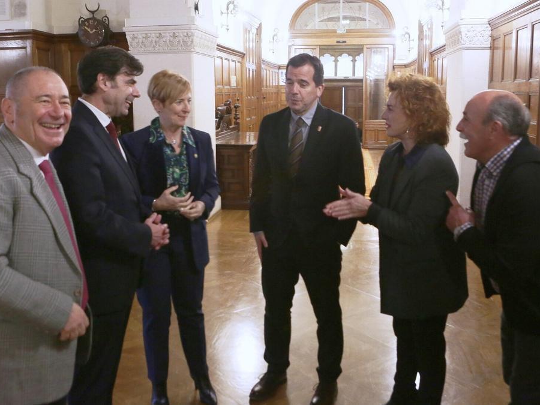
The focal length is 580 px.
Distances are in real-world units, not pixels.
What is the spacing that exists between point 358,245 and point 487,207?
4.40m

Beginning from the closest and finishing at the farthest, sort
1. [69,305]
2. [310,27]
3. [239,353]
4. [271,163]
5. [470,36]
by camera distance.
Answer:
[69,305] < [271,163] < [239,353] < [470,36] < [310,27]

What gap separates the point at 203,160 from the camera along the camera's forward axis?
2.89 m

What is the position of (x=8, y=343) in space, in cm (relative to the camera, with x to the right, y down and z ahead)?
(-76, 41, 169)

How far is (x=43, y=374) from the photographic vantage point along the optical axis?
1.76 metres

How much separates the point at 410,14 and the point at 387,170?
1480cm

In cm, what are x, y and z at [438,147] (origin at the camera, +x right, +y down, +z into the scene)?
(71, -23, 242)

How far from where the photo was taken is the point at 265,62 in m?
14.9

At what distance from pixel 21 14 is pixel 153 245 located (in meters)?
6.58

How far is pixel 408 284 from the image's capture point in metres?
2.41

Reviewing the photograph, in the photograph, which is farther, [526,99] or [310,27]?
[310,27]

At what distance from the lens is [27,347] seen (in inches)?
67.8

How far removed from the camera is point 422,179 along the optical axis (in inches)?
93.0

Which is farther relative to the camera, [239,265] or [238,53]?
[238,53]

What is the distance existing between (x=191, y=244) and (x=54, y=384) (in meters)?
1.11

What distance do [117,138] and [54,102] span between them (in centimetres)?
74

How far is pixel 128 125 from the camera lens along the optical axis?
7.73 m

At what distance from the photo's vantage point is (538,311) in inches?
77.0

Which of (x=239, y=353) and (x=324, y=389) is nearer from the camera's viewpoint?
(x=324, y=389)

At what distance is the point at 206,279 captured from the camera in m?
5.20

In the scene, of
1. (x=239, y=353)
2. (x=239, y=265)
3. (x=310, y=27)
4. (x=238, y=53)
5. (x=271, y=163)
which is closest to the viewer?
(x=271, y=163)

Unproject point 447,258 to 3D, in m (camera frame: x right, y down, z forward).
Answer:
(0.74, 0.23, 2.42)

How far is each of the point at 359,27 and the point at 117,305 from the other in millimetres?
17082
